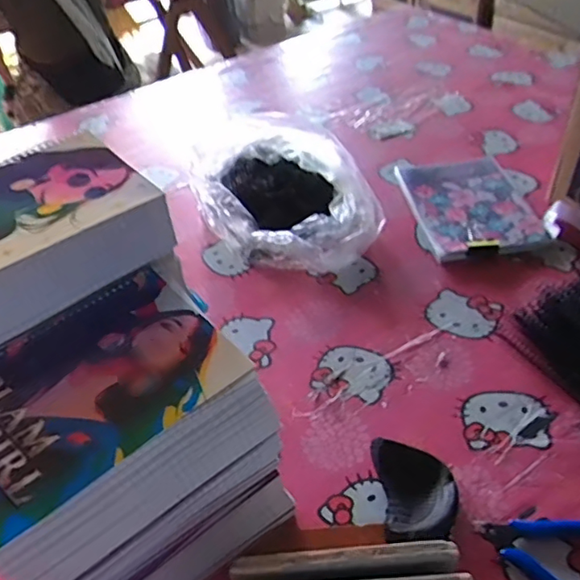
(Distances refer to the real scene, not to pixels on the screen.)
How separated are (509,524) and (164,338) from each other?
0.329 meters

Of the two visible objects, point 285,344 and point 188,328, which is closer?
point 188,328

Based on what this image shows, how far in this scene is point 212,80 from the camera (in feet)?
3.911

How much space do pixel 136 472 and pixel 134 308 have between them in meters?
0.135

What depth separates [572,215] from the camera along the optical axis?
78.4cm

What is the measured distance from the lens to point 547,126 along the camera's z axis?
0.997 metres

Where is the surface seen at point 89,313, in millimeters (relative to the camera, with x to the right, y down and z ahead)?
(-159, 19, 453)

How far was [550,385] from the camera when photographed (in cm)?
58.6

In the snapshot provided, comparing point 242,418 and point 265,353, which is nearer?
point 242,418

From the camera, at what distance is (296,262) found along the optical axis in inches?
28.86

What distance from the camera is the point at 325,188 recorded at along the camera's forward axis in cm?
81.9

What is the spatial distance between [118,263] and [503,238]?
510 millimetres

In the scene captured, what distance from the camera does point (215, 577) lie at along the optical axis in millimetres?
470

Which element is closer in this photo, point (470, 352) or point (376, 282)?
point (470, 352)

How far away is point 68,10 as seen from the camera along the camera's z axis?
1483 mm

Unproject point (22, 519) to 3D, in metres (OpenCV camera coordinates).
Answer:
(-0.157, 0.135, 0.335)

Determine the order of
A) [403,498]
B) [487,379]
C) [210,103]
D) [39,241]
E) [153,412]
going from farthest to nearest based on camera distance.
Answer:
[210,103] → [487,379] → [403,498] → [39,241] → [153,412]

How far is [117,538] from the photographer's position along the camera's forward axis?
1.245 ft

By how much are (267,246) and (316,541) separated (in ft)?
1.255

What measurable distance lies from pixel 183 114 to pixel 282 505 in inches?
38.15

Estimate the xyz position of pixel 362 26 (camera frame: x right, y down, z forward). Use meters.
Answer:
(0.177, -0.648, 1.400)

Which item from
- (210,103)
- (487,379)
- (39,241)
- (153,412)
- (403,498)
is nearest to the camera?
(153,412)

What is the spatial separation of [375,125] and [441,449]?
26.34 inches
